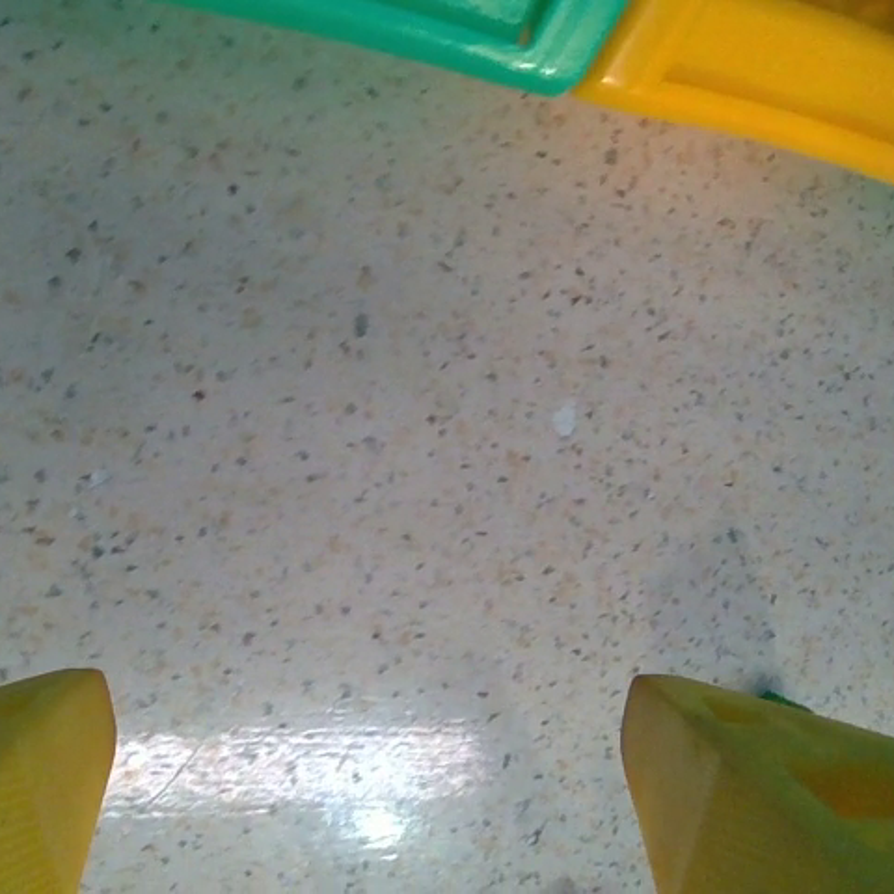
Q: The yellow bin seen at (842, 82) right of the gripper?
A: yep
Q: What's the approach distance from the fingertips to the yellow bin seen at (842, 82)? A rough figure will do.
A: Around 0.12 m to go.
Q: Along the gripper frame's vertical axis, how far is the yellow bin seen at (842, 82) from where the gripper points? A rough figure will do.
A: Shift 0.07 m up.
